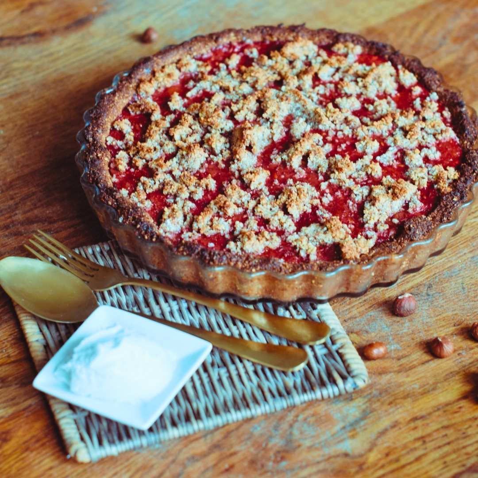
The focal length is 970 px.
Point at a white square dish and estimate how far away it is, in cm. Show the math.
Pixel: (142, 325)
Opposite edges: (34, 380), (208, 354)
Size in pixels = √((208 − 34)² + (380 − 354)²) = 176 px
True size ≈ 10.7 cm
Depth = focal length × true size / size in pixels = 970 × 10.7 / 176 = 59.0 cm
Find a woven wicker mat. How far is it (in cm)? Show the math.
Pixel: (213, 378)
Opposite edges: (38, 368), (363, 366)
Size in pixels = √((363 − 38)² + (368 − 366)²) = 325 px
True size ≈ 20.3 cm
Depth = focal length × true size / size in pixels = 970 × 20.3 / 325 = 60.6 cm
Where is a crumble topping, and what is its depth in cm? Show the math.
Pixel: (282, 150)
Opposite edges: (108, 148), (459, 150)
Size in pixels = √((459 − 108)² + (150 − 148)²) = 351 px
True size ≈ 25.2 cm
Depth = focal length × true size / size in pixels = 970 × 25.2 / 351 = 69.6 cm
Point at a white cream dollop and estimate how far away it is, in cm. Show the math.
Pixel: (118, 367)
Opposite edges: (57, 368), (171, 366)
Size in pixels = √((171 − 57)² + (368 − 366)²) = 114 px
True size ≈ 6.8 cm
Depth = focal length × true size / size in pixels = 970 × 6.8 / 114 = 57.9 cm
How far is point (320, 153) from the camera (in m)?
0.686
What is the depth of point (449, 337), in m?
0.639
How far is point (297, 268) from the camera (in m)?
0.615
